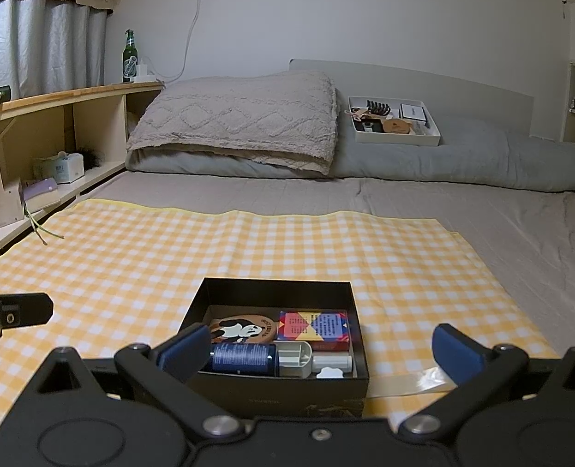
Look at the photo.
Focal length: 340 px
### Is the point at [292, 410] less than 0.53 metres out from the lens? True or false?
true

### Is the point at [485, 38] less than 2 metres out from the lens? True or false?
true

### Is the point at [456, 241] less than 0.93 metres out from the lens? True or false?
true

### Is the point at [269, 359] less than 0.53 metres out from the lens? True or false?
true

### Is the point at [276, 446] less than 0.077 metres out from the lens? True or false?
true

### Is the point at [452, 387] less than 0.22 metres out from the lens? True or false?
false

